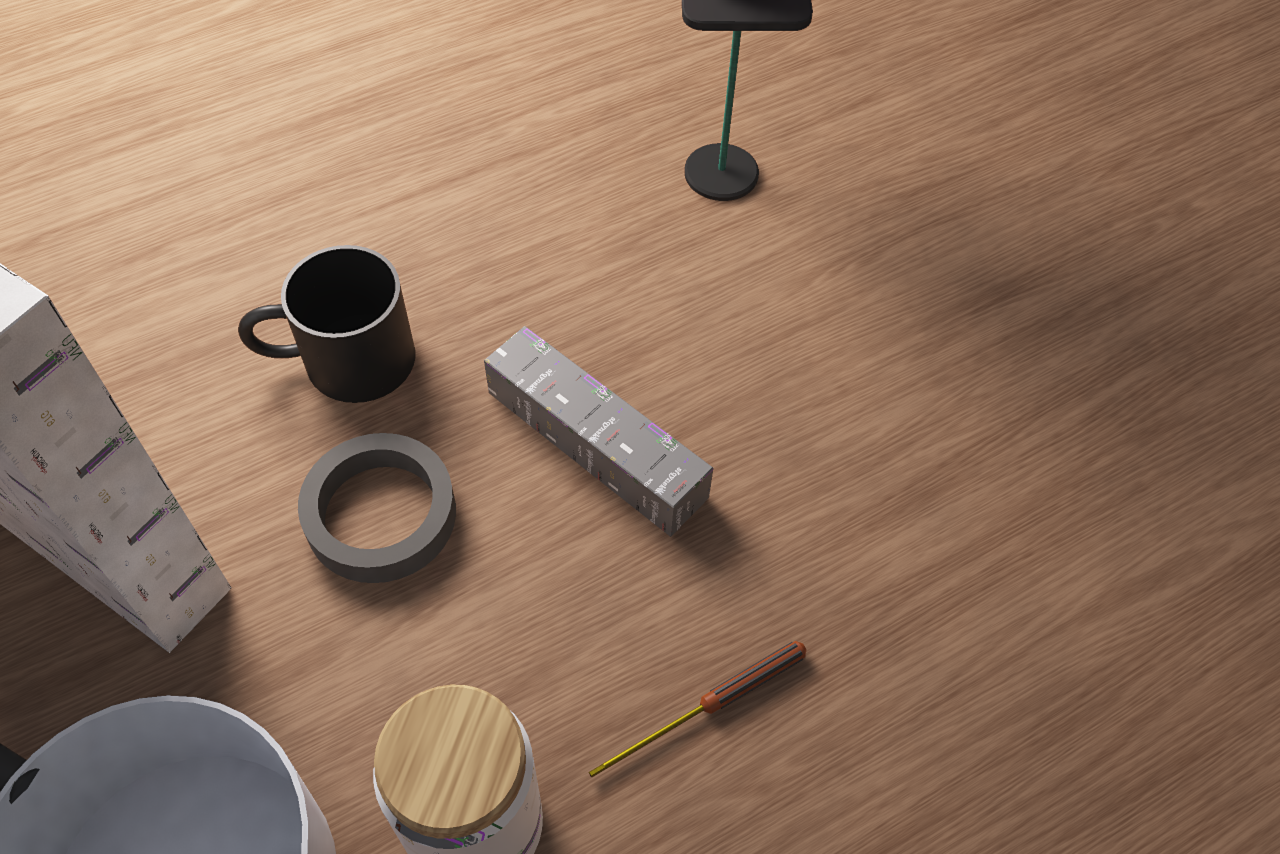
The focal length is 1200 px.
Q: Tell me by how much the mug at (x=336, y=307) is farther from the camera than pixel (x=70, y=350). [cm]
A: 33.5 cm
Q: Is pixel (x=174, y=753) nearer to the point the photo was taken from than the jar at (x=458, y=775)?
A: nope
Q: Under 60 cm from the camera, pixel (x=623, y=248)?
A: nope
